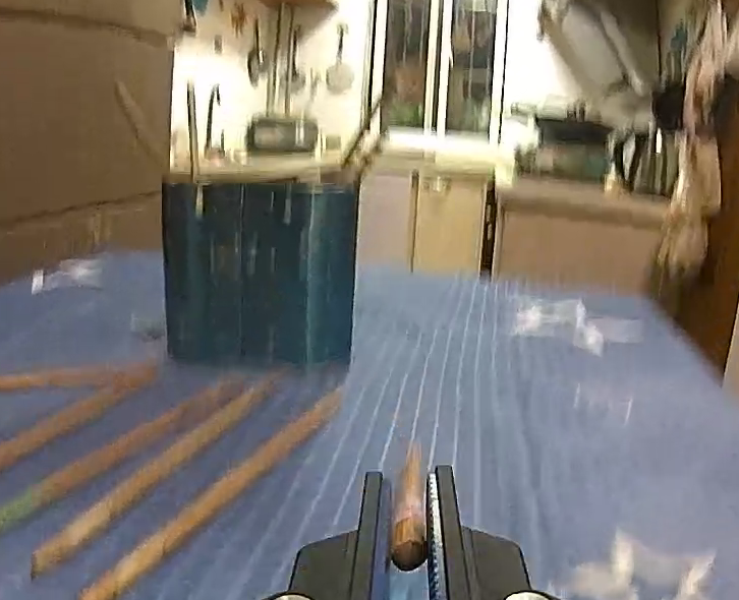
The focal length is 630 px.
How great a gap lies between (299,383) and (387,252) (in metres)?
2.763

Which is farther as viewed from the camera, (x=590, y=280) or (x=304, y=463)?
(x=590, y=280)

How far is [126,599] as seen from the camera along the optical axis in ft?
0.683

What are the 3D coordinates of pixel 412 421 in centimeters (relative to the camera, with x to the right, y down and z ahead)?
(2.6, 7.5, 38.1)

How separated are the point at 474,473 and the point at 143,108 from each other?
114.0cm

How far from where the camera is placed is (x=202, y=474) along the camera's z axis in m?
0.307

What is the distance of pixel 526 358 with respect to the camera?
1.654 feet

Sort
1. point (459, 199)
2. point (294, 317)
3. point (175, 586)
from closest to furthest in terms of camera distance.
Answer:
point (175, 586), point (294, 317), point (459, 199)

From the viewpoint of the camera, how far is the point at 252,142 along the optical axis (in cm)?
321.1

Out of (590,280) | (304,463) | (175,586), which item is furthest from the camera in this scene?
(590,280)

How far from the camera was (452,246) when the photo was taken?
3.092 meters

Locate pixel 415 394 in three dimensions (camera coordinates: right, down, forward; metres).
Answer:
(0.031, 0.064, 0.426)

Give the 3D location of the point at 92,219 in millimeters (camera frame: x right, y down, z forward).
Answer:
(-525, -155, 1101)

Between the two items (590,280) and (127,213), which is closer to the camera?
(127,213)

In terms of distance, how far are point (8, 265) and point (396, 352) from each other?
29.26 inches

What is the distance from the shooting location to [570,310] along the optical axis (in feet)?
2.167

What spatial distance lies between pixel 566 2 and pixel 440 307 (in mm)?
2223

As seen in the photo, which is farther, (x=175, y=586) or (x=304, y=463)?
(x=304, y=463)

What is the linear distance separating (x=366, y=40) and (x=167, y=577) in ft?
11.615

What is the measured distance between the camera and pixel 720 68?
1196 millimetres

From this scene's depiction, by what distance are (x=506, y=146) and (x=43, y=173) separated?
9.569 ft

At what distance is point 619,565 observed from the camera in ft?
0.778

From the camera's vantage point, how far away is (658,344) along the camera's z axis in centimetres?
55.6
